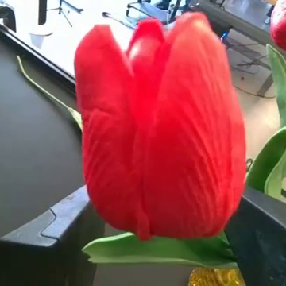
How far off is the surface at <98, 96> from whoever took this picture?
0.06 metres

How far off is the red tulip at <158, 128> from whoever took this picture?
0.06 metres

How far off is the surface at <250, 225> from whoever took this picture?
0.08 metres

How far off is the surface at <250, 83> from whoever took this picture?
2.92 metres

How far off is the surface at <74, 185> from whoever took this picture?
0.35 metres

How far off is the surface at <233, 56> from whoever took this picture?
3.08 metres

